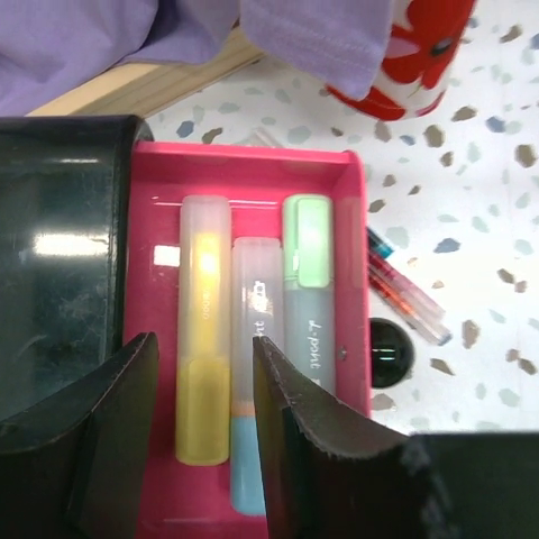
**Question:** Does the pink tray near (184, 499) appear somewhere other than left of the photo's centre? Return JSON.
**Answer:** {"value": "no"}

**Question:** Which side should I shove the pink tray near (184, 499) from, right or left, so it slides out of the frame across the more distant side edge? Return JSON.
**Answer:** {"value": "left"}

